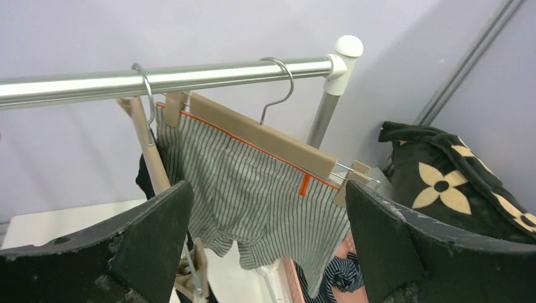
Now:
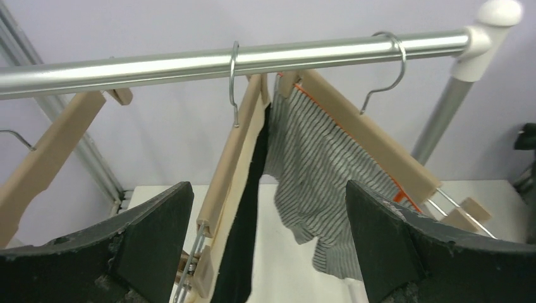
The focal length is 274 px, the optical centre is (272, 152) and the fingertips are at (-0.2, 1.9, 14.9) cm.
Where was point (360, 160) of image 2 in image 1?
[261, 161]
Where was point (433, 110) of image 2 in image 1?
[315, 117]
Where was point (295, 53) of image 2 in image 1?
[201, 75]
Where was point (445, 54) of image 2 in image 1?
[317, 75]
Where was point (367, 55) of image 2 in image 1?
[259, 76]
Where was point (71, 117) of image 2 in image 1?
out of view
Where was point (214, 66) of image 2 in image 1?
[132, 86]
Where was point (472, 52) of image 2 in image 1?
[335, 74]
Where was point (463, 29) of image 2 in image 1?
[327, 57]
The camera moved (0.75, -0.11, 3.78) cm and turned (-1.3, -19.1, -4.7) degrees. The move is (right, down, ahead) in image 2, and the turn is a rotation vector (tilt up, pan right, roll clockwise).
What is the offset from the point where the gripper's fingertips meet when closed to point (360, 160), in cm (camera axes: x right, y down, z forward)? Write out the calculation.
In image 1: (261, 161)
Lens distortion: small
Without the rotation = (261, 161) rotated by (1.3, 19.1, 4.7) degrees = (354, 158)
Shift in x = 354 - 360 = -6 px, too small to triangulate
Estimated depth ≈ 27.3 cm
Right of the camera = (x - centre x) × depth / focal length = (360 - 272) × 27.3 / 274 = 8.8 cm
Down from the camera = (y - centre y) × depth / focal length = (160 - 152) × 27.3 / 274 = 0.8 cm
From the fingertips = (right, down, depth) - fingertips = (8.8, 0.8, 27.3) - (-0.2, 1.9, 14.9) = (9.0, -1.1, 12.4) cm
Between the fingers? no
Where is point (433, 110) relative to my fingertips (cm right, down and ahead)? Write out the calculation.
In image 1: (315, 117)
Lens distortion: small, but the parallax is too slight for a reliable depth
Estimated depth ≈ 28.2 cm
Right of the camera ≈ 16.8 cm
Down from the camera ≈ -4.3 cm
From the fingertips = (right, down, depth) - fingertips = (16.8, -4.3, 28.2) - (-0.2, 1.9, 14.9) = (17.0, -6.2, 13.3) cm
Between the fingers? no
